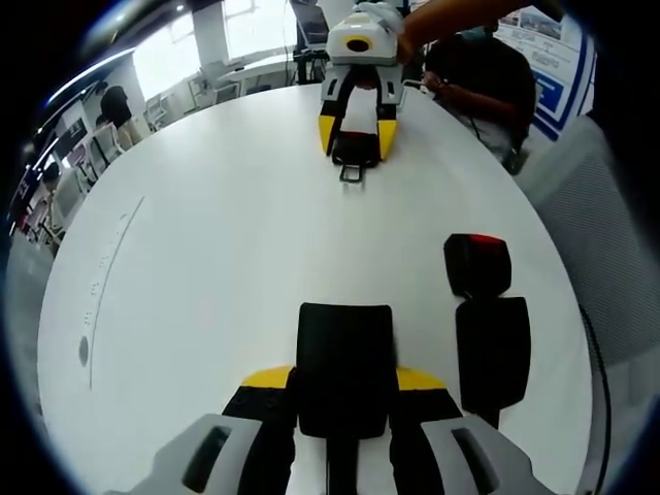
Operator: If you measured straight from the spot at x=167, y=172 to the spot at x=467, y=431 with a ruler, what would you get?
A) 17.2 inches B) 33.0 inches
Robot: A
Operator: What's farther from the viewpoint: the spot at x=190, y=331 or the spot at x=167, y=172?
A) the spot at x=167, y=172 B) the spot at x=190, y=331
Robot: A
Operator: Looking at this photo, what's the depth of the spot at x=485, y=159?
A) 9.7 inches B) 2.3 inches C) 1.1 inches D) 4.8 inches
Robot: A
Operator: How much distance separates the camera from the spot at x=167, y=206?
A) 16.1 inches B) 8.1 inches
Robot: B
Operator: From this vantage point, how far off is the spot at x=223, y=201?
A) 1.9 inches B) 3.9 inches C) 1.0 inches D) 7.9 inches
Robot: D
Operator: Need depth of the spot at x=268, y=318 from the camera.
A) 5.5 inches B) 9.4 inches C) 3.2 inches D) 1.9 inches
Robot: A
